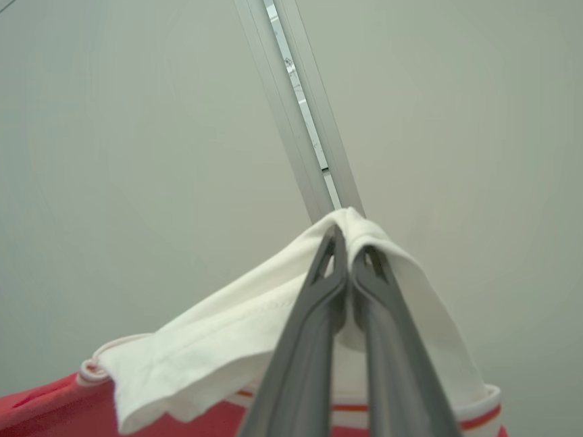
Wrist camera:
- Depth of pixel column 542, row 57 from the viewer in inches? Leave out the unit.
= 11.9
- distance from camera to pixel column 153, row 62 in inches? Leave out the unit.
= 18.5
- So how far away from us is pixel column 26, row 26 in this picture in inches? Leave out the unit.
= 21.1
- Report the depth value at pixel column 544, row 211. (in inches) Leave out the unit.
= 13.3
